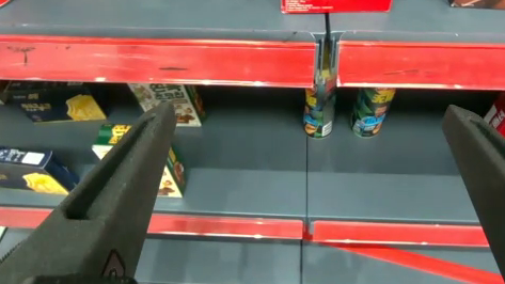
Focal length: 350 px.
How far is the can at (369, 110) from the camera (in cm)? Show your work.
True size ≈ 6.3 cm
Endpoints: (355, 106), (386, 115)
Size in pixels = √((386 - 355)² + (115 - 106)²) = 32 px
Distance from the camera = focal length × true size / size in pixels = 350 × 6.3 / 32 = 68.9 cm
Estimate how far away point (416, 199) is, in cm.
67.7
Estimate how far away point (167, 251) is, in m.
1.032
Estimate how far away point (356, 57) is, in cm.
30.7
